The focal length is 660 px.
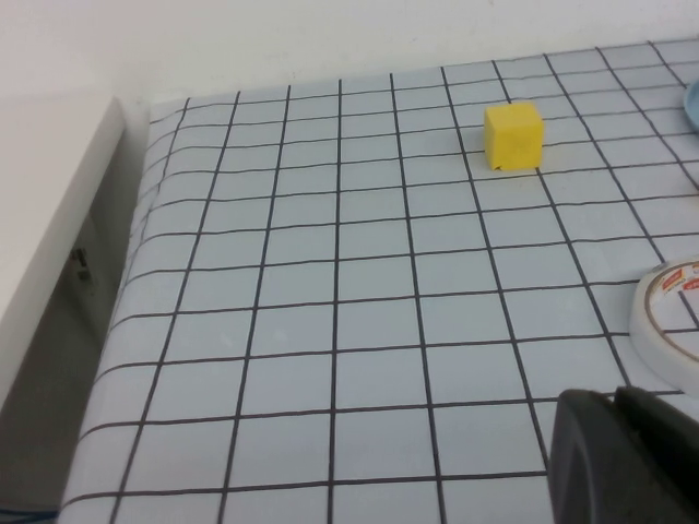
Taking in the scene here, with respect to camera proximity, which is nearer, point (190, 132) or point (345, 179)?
point (345, 179)

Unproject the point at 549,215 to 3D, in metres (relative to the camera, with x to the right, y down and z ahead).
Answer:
(0.134, -0.035, 0.452)

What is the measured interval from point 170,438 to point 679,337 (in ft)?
0.886

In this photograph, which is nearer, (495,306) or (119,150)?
(495,306)

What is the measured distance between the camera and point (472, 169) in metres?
0.507

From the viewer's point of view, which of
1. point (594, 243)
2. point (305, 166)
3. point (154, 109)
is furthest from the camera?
point (154, 109)

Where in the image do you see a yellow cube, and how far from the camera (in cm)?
(513, 135), 48.1 cm

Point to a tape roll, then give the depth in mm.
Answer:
(672, 317), 368 mm

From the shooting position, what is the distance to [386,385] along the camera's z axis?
350 millimetres

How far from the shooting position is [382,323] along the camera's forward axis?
0.386 meters

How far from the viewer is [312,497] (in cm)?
30.4

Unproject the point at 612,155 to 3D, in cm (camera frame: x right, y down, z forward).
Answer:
(19.6, -8.5, 50.5)

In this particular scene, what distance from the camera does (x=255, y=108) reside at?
24.71 inches

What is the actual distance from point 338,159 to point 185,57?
0.713 feet

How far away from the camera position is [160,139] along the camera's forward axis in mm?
602

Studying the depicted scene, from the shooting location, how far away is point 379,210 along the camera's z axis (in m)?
0.477

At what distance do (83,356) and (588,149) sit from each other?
522 millimetres

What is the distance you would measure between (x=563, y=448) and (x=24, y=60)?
2.201 feet

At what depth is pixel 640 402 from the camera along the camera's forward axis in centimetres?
10.6
